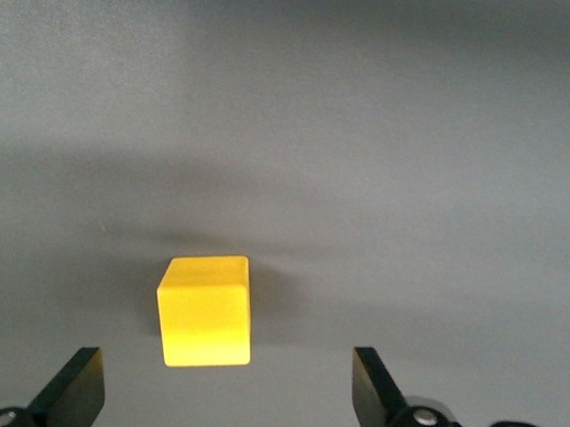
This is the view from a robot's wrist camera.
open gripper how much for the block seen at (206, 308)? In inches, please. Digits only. 2.0
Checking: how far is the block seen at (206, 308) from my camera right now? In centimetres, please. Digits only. 23.2
